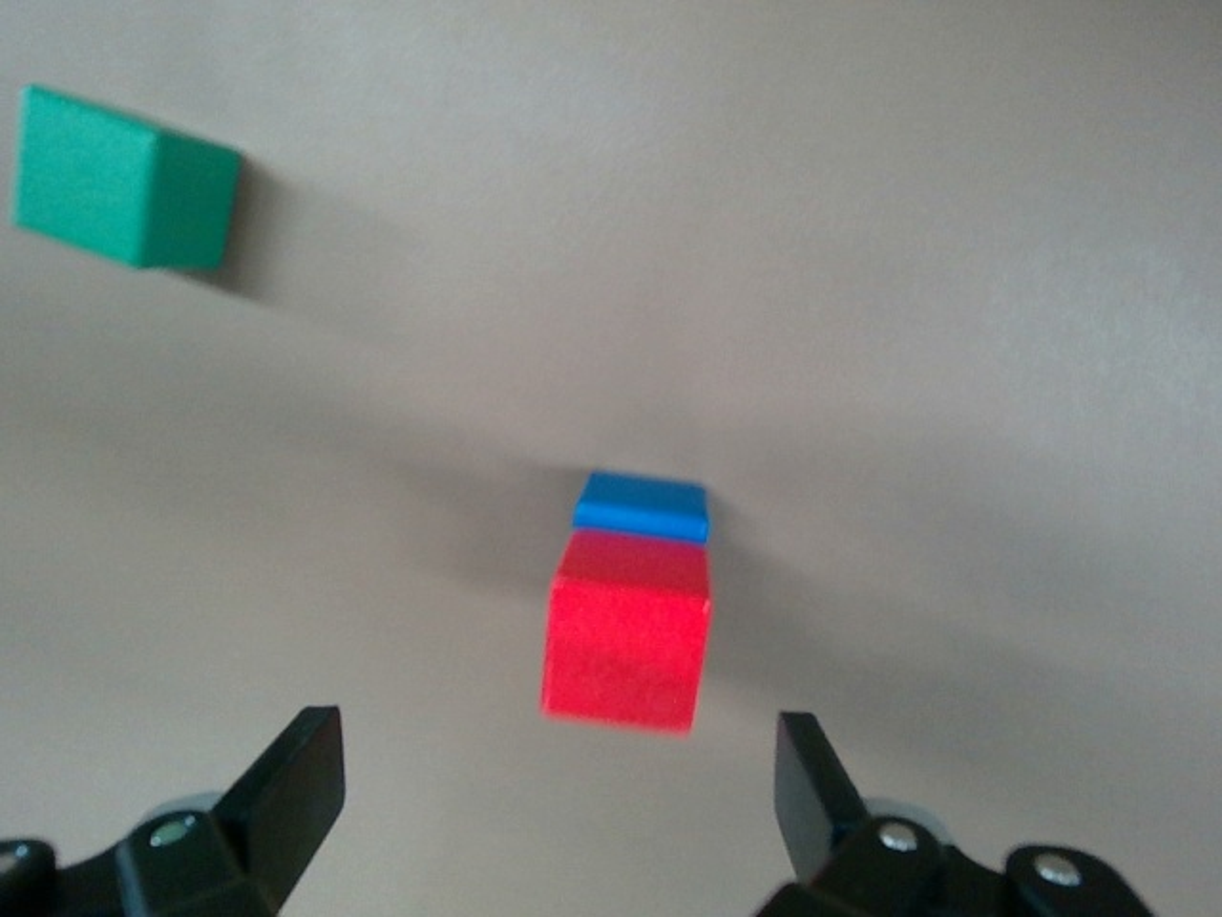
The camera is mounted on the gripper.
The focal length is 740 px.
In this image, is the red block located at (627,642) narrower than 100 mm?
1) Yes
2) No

1

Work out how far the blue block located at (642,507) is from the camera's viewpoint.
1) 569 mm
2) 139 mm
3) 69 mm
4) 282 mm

4

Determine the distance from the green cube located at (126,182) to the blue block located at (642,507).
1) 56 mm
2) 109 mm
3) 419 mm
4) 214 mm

4

